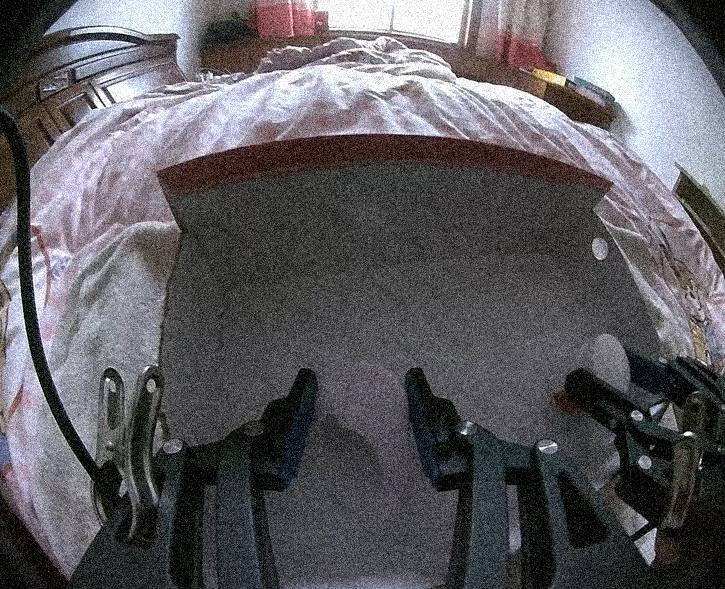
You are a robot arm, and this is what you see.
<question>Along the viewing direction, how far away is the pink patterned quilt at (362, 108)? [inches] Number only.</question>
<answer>11.6</answer>
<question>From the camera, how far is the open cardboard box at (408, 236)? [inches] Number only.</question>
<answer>6.1</answer>
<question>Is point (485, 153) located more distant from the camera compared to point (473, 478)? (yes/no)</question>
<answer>Yes.</answer>
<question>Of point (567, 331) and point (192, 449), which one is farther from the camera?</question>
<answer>point (567, 331)</answer>
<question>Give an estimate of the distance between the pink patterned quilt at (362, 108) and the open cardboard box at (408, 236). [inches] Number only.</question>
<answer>10.1</answer>
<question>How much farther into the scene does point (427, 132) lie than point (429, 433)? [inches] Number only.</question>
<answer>8.4</answer>
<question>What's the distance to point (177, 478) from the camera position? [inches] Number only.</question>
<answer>1.9</answer>
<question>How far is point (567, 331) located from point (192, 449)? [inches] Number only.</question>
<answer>8.8</answer>
